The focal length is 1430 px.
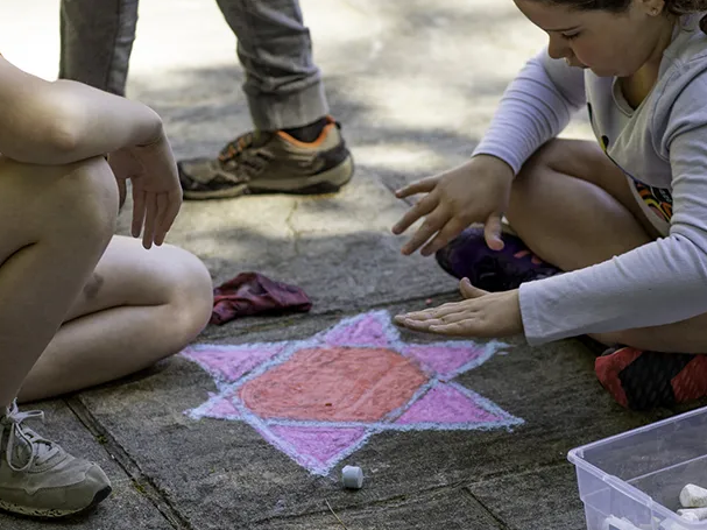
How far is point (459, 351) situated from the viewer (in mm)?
2814

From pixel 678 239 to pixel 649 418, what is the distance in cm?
43

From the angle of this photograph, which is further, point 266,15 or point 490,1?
point 490,1

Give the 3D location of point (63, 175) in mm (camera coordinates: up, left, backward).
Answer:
(130, 422, -2080)

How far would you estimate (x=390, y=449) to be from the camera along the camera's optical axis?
246 cm

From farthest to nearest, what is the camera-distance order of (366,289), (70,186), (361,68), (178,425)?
(361,68)
(366,289)
(178,425)
(70,186)

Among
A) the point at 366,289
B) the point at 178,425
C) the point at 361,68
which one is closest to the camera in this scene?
the point at 178,425

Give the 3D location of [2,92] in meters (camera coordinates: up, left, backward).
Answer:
(0.24, 0.48, -1.96)

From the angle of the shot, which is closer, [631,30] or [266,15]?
[631,30]

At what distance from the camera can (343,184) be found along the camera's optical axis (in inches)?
137

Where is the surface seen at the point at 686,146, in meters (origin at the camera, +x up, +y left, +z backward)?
(0.19, -0.53, -2.29)

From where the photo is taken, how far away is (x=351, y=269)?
10.2 feet

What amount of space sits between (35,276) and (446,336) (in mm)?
661

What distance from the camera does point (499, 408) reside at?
8.51ft

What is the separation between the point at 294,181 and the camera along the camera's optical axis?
343cm

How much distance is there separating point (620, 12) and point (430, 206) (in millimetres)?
610

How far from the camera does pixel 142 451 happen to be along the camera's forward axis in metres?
2.42

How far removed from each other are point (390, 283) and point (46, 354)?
823 mm

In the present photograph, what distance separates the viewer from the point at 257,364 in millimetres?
2733

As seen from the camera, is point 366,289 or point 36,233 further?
point 366,289

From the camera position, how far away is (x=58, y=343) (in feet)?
8.34

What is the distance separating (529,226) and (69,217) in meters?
1.09

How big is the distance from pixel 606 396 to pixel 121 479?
35.2 inches
